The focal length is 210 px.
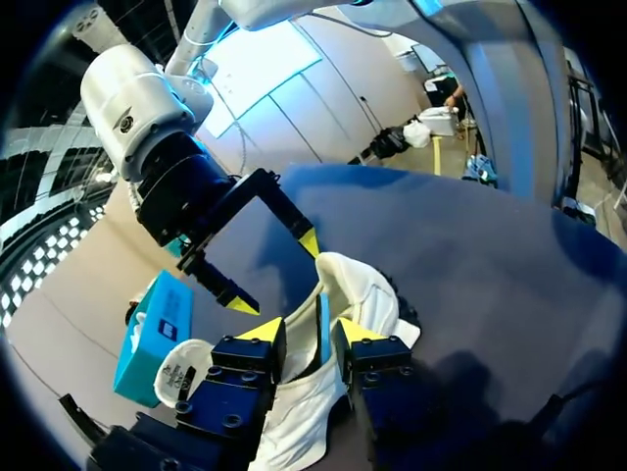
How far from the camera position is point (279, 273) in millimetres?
400

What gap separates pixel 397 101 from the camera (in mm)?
1973

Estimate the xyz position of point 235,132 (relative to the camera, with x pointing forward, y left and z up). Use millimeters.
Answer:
(1781, 763, 1075)

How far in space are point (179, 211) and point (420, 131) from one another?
2.285 m

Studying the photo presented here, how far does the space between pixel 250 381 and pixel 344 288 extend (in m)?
0.091

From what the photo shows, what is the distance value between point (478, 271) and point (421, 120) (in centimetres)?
225.6

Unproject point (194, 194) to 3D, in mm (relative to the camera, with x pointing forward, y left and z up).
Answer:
(118, 77, 30)

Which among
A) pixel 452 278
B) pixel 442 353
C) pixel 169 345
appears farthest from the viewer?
pixel 169 345

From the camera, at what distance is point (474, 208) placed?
22.1 cm

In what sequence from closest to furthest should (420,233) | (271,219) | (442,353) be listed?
(442,353), (420,233), (271,219)

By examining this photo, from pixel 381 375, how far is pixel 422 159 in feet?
6.742

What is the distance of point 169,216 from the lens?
0.112m

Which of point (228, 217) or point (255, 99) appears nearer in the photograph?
point (228, 217)

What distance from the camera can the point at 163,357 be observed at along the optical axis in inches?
12.18

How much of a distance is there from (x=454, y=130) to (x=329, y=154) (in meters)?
1.399

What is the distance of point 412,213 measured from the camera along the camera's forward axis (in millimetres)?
293

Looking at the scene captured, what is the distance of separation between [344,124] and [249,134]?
3.362 feet

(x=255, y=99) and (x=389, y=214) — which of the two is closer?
(x=389, y=214)

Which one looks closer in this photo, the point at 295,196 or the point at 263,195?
the point at 263,195

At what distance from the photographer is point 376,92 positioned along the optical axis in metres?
1.878

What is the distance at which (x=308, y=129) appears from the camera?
192.6 cm

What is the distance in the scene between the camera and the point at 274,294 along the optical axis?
365 millimetres

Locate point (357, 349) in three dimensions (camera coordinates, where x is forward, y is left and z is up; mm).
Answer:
(76, -19, -45)
